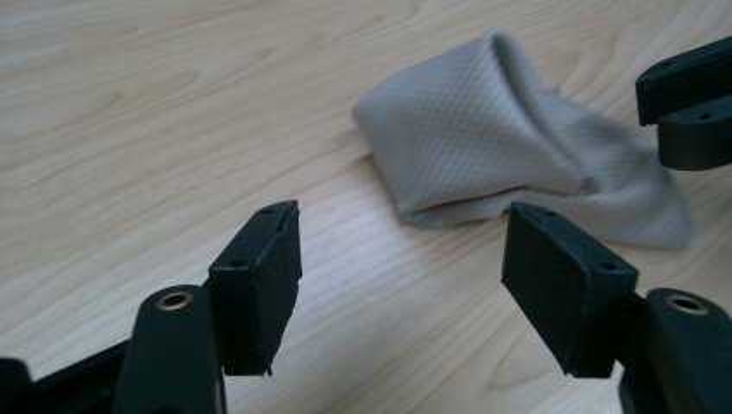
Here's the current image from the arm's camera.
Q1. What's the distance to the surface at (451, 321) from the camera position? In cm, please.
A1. 15cm

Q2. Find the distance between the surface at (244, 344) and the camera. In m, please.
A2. 0.07m

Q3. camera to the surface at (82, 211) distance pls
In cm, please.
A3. 16cm

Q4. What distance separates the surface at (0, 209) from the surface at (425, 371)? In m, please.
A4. 0.19m

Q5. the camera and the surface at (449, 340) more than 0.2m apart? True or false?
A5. False

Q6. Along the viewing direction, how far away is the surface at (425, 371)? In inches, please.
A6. 5in

